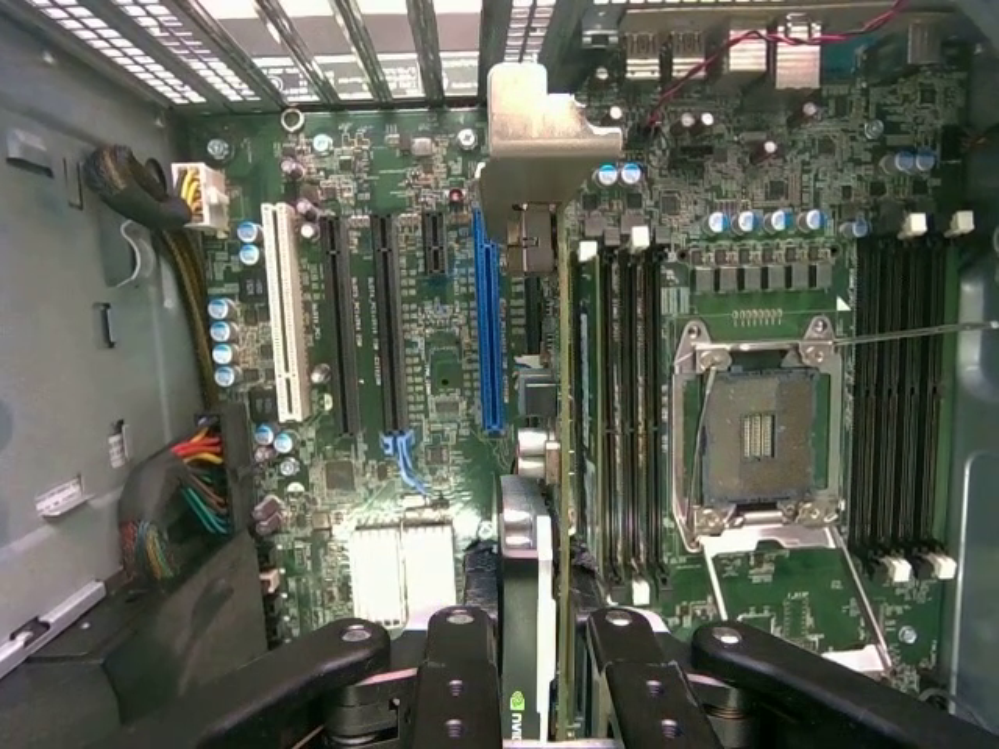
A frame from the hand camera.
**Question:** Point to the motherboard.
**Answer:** (x=423, y=376)

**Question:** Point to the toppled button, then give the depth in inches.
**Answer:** Not in the image.

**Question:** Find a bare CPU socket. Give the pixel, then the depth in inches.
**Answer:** (x=757, y=423), 11 in

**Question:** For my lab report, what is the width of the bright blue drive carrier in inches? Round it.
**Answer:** No bright blue drive carrier in this image.

